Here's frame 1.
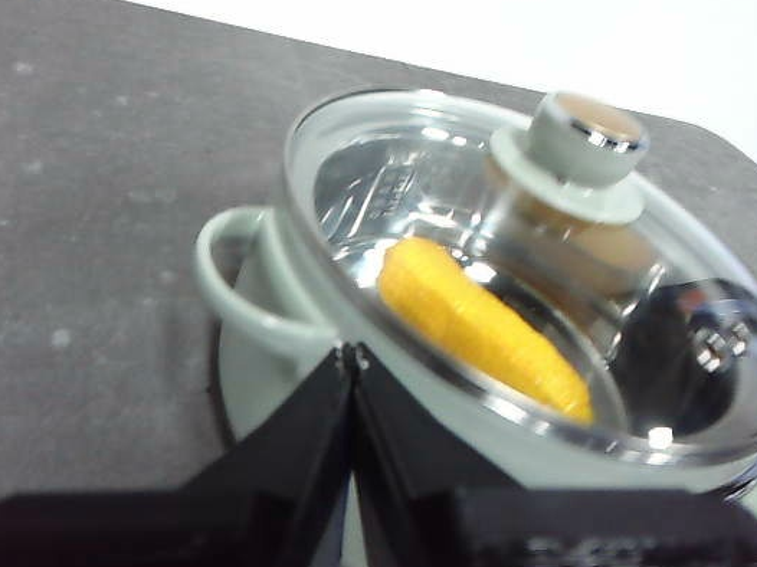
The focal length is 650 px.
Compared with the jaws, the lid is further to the right in the image.
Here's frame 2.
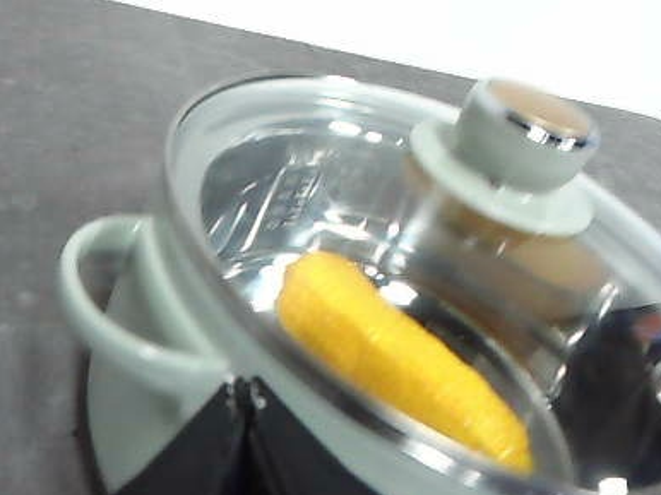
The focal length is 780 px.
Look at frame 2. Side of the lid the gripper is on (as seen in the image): left
